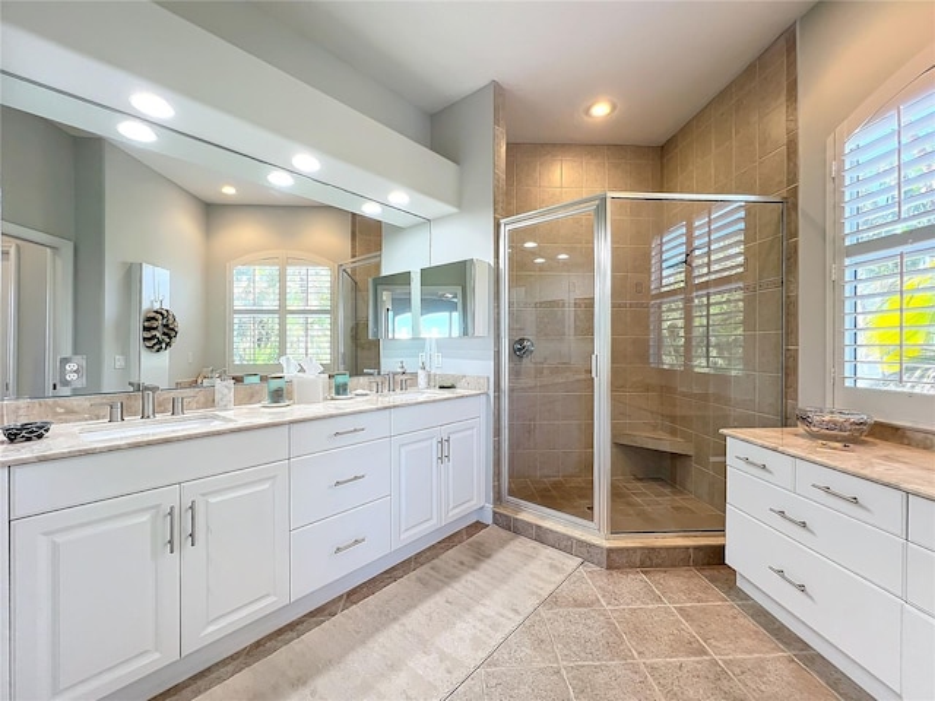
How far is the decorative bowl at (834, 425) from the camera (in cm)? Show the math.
Edge pixels: (796, 418), (870, 427)
Real size ≈ 31.3 cm
Size in pixels = √((870 − 796)² + (427 − 418)²) = 75 px
Focal length ≈ 380 px
Depth = focal length × real size / size in pixels = 380 × 31.3 / 75 = 158.6 cm
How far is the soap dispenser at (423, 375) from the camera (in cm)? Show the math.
Edge pixels: (422, 361), (422, 389)
Real size ≈ 21.0 cm
Size in pixels = 389 − 361 = 28 px
Depth = focal length × real size / size in pixels = 380 × 21.0 / 28 = 285.0 cm
